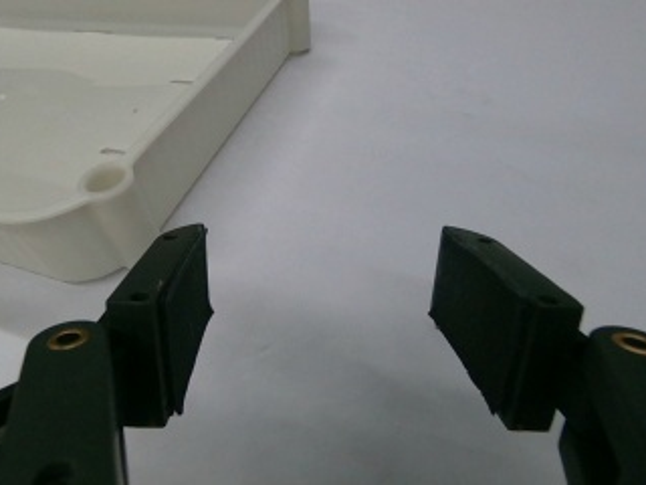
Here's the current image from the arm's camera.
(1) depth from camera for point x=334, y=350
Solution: 12.8 cm
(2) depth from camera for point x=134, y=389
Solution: 7.0 cm
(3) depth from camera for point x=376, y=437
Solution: 11.2 cm
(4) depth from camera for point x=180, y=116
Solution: 15.0 cm
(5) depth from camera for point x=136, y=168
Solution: 13.3 cm
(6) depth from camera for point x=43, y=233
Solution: 12.3 cm
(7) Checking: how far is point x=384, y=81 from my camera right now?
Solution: 22.2 cm
